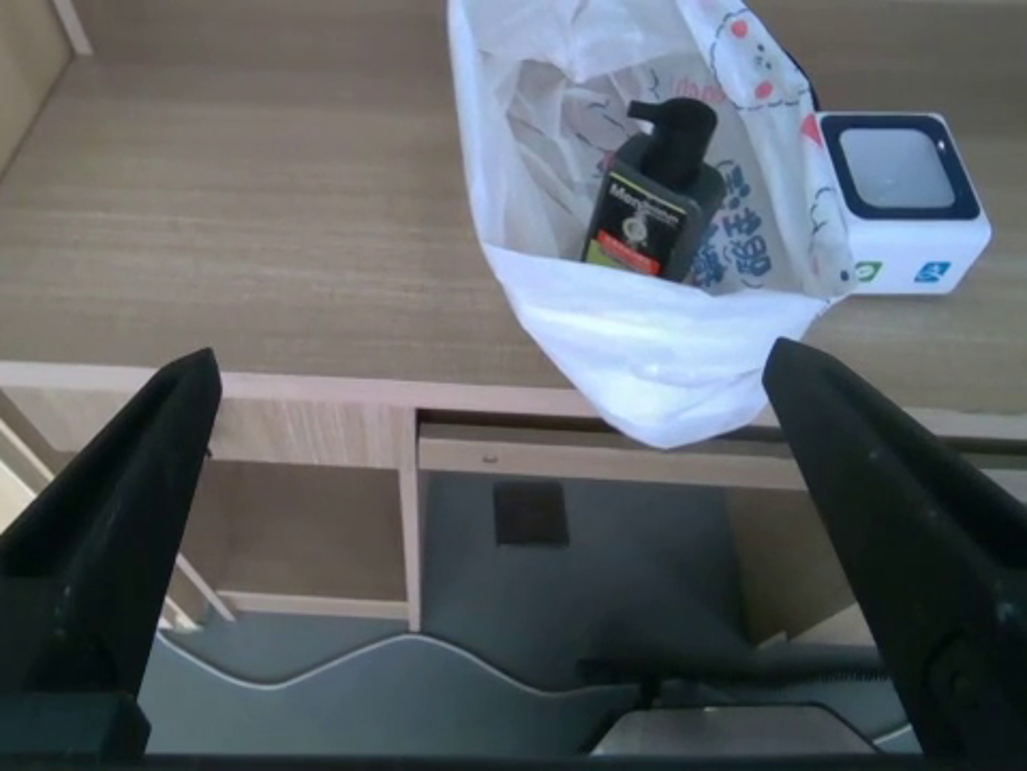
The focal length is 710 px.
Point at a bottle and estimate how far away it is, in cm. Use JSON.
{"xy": [660, 200], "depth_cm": 39.0}
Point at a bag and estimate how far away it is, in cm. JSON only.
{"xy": [660, 343], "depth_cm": 35.8}
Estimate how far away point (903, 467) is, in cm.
9.5
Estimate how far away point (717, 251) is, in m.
0.460
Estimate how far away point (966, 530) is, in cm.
8.8
